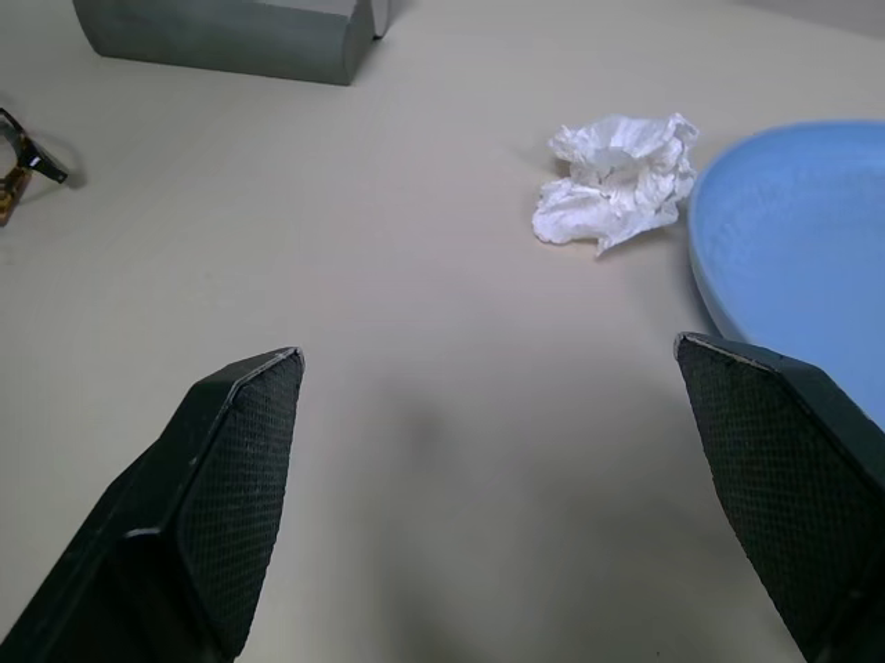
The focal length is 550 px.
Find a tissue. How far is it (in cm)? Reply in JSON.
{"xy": [625, 187], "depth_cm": 21.9}
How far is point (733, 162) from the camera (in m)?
0.218
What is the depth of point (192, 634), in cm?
6.2
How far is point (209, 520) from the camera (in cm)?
6.2
